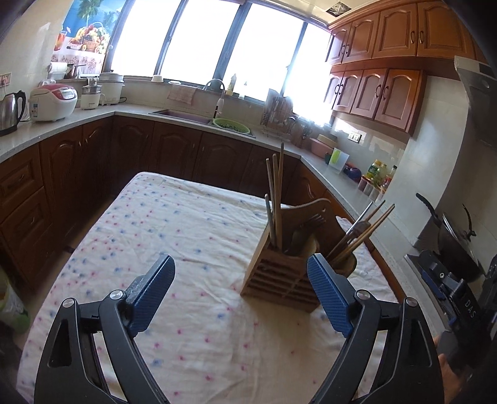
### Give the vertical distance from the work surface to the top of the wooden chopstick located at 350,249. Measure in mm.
roughly 165 millimetres

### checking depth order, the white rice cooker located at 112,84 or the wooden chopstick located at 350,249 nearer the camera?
the wooden chopstick

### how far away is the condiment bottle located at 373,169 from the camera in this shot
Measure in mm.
roughly 1115 millimetres

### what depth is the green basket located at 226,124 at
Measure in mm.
roughly 1417 millimetres

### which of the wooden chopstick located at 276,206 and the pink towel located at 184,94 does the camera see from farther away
the pink towel

